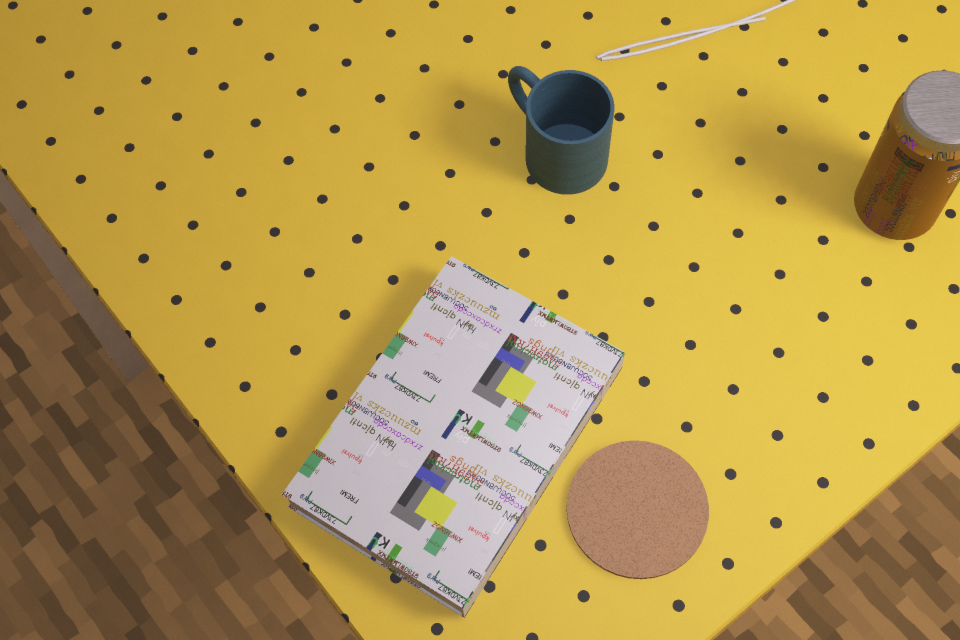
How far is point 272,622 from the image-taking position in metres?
1.743

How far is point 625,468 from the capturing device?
0.972 m

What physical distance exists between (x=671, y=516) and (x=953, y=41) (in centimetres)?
48.7

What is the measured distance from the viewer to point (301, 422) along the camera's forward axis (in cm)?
99.7

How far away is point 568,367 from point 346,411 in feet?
0.540

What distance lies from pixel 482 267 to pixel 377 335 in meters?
0.099

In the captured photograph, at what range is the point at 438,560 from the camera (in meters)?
0.920

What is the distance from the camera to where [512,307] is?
39.32 inches

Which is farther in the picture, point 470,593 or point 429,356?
point 429,356

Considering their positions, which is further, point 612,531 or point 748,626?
point 748,626

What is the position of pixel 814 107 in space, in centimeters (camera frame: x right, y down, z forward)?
(27.6, -17.5, 110.2)

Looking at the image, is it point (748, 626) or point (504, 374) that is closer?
point (504, 374)

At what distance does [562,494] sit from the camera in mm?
970

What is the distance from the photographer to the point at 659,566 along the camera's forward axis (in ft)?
3.091

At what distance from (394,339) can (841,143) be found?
40.2cm

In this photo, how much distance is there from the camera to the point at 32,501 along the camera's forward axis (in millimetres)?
1819

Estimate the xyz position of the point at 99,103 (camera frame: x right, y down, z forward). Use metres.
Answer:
(-0.319, -0.181, 1.120)
